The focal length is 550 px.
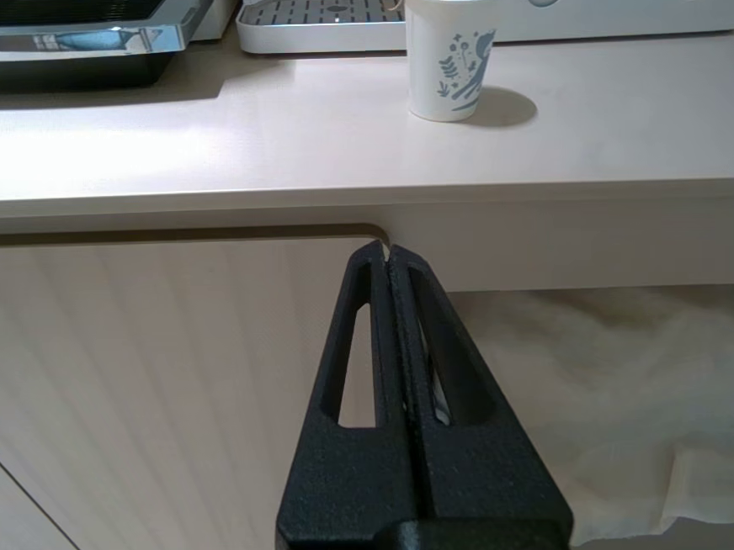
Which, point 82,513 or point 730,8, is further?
point 82,513

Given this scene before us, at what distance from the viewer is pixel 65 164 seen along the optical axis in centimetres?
37.6

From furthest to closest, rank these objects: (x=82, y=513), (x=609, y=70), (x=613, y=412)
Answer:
(x=613, y=412) > (x=82, y=513) > (x=609, y=70)

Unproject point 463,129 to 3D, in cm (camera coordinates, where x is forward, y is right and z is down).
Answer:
(41.5, 7.1, -10.9)

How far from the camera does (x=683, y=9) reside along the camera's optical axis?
1.769ft

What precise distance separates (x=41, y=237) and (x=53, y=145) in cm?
7.7

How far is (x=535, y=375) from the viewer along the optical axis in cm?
68.5

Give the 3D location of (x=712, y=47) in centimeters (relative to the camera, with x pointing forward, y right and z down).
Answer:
(54.0, 32.9, -21.7)

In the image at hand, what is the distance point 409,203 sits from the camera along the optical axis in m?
0.368

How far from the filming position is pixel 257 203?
1.171 ft

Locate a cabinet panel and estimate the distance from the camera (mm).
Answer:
[94, 396], 480 mm

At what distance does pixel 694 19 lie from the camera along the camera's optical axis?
1.793 ft

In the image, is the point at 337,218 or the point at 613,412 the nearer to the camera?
the point at 337,218

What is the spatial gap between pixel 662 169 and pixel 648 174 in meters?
0.014

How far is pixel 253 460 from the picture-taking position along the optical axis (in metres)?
0.567

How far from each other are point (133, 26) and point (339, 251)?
23.7 centimetres

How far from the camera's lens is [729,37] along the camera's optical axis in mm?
559

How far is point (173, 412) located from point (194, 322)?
0.132 meters
